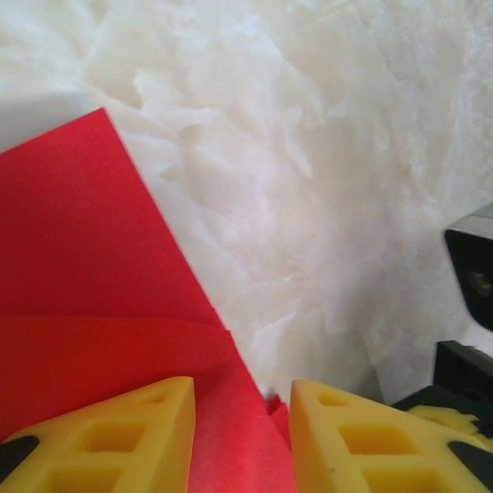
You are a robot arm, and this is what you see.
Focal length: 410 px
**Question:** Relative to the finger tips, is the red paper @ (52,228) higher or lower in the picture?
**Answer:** Higher

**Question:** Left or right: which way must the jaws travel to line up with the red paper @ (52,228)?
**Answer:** Left

